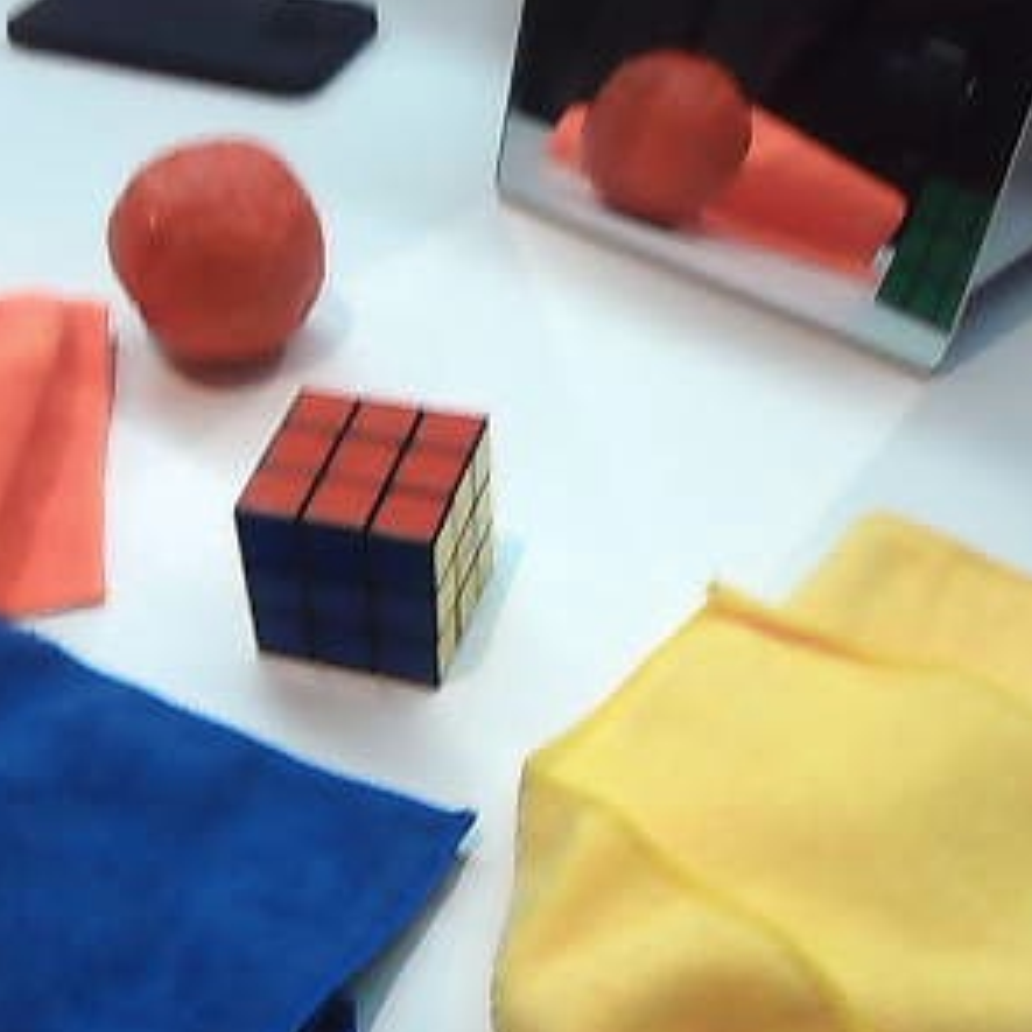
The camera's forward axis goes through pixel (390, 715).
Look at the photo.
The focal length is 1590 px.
> Identify the orange ball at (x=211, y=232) and give its position relative to the camera as x, y, z in centimeters, using the axes x forward, y right, z up.
[51.5, -5.8, 15.6]
